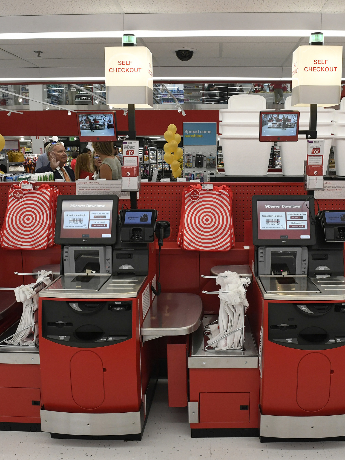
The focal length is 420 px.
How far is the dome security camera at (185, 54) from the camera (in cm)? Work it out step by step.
Edge pixels: (175, 52), (193, 52)
Physical span ≈ 27.1 cm
Span in the image = 193 - 175 = 18 px
Distance from the camera = focal length * physical span / span in the image = 420 * 27.1 / 18 = 632.3 cm
